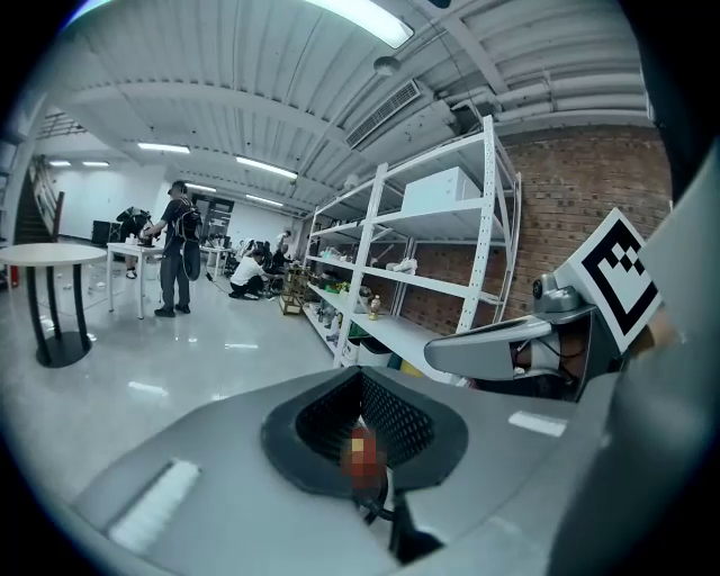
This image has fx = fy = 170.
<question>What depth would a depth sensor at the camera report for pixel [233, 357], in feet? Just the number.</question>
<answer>4.1</answer>
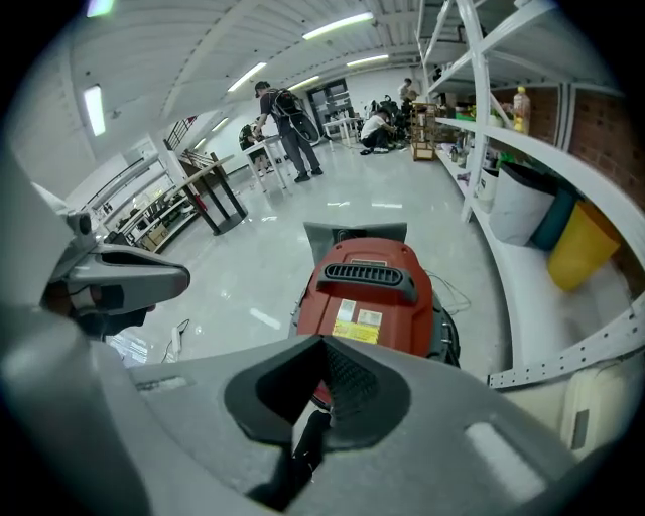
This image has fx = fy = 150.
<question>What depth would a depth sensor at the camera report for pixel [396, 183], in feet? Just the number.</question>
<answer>4.4</answer>
